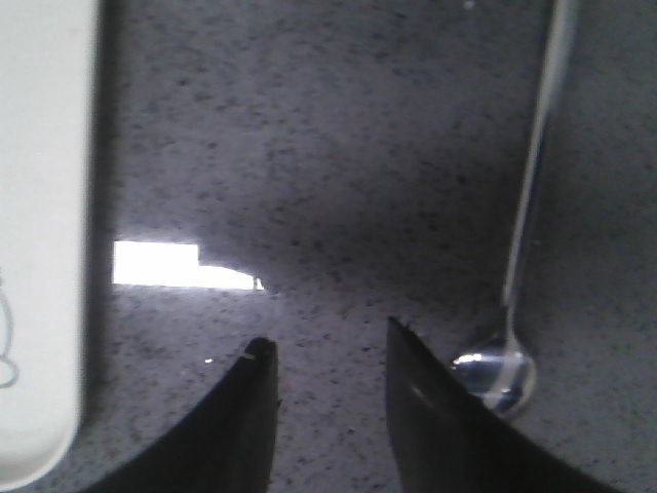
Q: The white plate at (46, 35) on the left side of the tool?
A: Yes
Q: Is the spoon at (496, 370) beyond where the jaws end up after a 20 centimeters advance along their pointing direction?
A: No
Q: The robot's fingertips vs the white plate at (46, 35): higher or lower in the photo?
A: Lower
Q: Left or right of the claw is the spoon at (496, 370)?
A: Right
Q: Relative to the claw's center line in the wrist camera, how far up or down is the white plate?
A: 7.3 centimeters up
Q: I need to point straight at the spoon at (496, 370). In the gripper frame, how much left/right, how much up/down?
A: 6.6 centimeters right / 5.3 centimeters down
